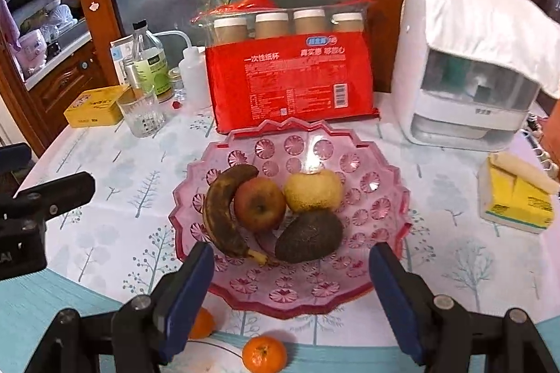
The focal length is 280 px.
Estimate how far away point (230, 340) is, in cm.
26.4
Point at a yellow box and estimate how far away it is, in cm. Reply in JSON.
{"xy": [96, 106], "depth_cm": 52.0}
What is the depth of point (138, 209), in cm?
38.5
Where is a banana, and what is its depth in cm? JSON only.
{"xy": [220, 225], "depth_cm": 30.2}
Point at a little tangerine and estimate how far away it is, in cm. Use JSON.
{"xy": [263, 353], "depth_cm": 22.5}
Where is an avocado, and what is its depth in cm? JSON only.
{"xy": [314, 236], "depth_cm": 29.4}
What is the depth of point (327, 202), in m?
0.324
